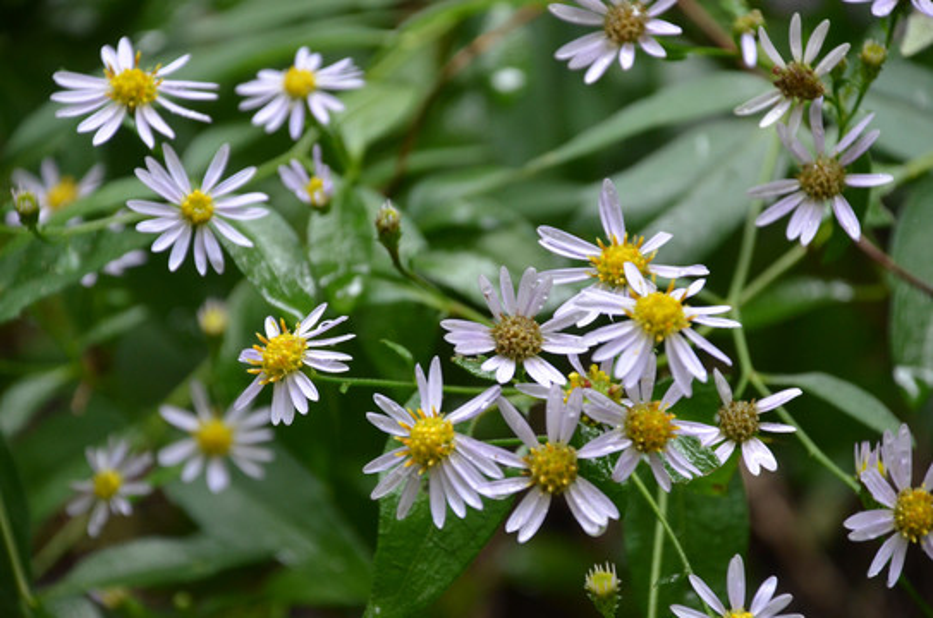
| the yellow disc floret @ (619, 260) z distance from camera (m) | 0.219 |
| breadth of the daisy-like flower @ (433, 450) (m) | 0.023 |
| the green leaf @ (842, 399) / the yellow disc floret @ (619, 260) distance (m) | 0.047 |
